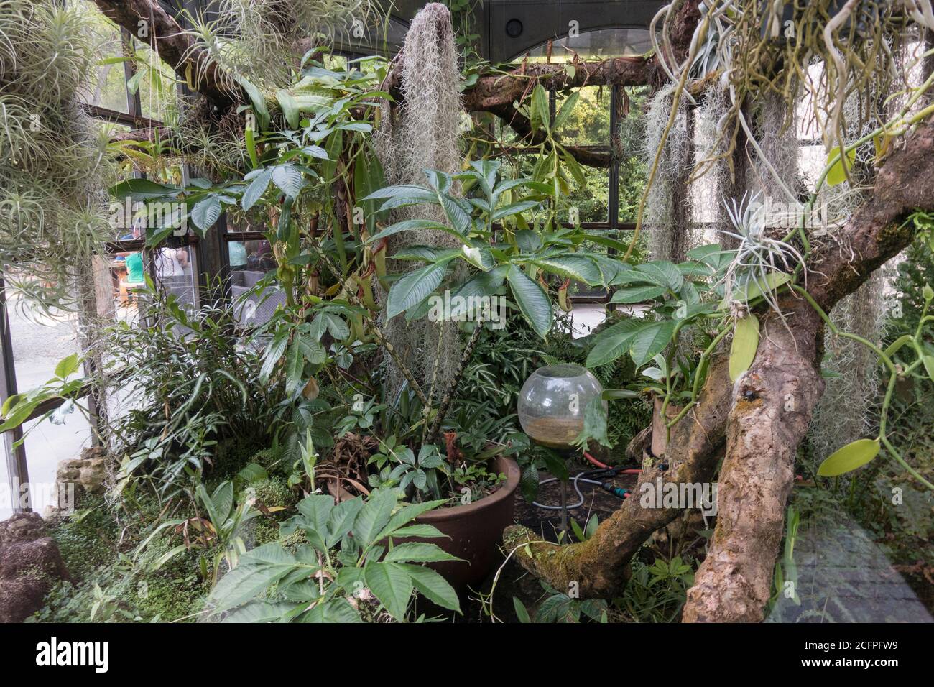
is the thick tree trunk seen at column 759, row 468 nearer to camera compared to the terracotta pot seen at column 475, row 530
True or false?
Answer: True
In three-dimensional space, how far apart are the thick tree trunk seen at column 759, row 468 and the tillandsia air plant seen at column 759, row 254? A rough figure will do.
Answer: 0.4 m
From the viewpoint of this shot, is the tillandsia air plant seen at column 759, row 254 under 0.86 m away? True or false?
Answer: False
In the actual world, the glass globe vase seen at column 557, row 404 is how far from the potted plant seen at column 475, row 310? A rough figure will do.
Answer: 0.4 m
Can you tell how far the glass globe vase seen at column 557, row 404 is from the camera? A rough figure will do.
Answer: 2.3 m
Camera distance of the potted plant seen at column 475, row 310? A rough figure will do.
Answer: 2.3 m
Give me the range from the camera to the surface at column 62, row 363. A rough figure will do.
Answer: 2.2 m
For the surface at column 188, row 488 and the surface at column 891, row 550, whose distance to the camera is larger?
Answer: The surface at column 188, row 488
